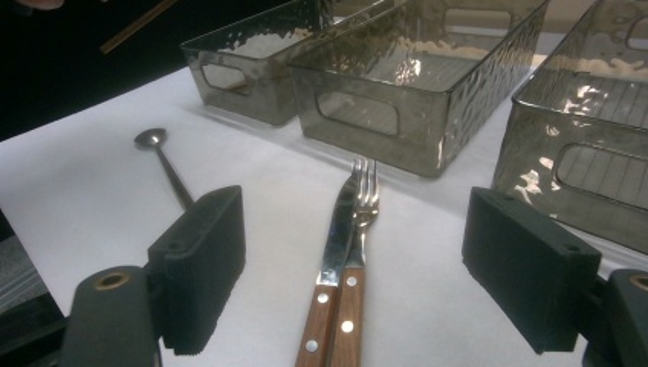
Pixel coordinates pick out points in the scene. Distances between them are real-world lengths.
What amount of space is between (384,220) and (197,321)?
0.189 m

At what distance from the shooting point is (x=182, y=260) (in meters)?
0.063

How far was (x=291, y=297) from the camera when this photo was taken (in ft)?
0.677

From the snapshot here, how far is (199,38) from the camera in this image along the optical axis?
413 millimetres

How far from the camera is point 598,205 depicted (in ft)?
0.625

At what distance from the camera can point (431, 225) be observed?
23.4 cm

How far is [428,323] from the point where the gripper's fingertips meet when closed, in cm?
11.0

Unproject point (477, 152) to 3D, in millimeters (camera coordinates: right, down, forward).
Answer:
(135, -28, 289)

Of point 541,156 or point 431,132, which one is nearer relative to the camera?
point 541,156

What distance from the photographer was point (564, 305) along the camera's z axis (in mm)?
68

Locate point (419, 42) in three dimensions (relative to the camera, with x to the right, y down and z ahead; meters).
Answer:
(0.137, -0.202, 0.468)

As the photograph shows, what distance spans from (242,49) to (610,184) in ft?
1.441

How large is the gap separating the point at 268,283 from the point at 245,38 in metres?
0.375

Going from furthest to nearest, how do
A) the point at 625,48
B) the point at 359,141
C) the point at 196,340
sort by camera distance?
the point at 625,48
the point at 359,141
the point at 196,340

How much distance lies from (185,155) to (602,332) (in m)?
0.356

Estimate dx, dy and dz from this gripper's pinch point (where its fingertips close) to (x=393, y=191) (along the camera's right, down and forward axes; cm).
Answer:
(4.7, -0.2, 15.3)

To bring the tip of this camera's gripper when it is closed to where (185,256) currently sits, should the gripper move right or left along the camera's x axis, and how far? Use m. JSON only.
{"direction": "left", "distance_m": 0.035}

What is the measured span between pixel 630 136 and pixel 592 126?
0.016 meters

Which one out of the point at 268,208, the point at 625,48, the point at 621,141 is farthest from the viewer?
the point at 625,48

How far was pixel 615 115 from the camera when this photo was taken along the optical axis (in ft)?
0.998

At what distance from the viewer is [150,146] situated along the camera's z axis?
374 mm

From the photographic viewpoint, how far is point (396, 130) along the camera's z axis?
0.852 ft

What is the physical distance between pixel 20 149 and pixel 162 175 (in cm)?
23.2

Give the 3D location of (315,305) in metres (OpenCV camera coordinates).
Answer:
(-0.004, 0.068, 0.187)

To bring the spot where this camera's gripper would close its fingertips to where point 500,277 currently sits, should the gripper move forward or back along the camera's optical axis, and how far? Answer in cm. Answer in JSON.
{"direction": "back", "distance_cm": 2.6}

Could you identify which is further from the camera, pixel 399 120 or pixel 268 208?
pixel 268 208

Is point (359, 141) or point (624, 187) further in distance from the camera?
point (359, 141)
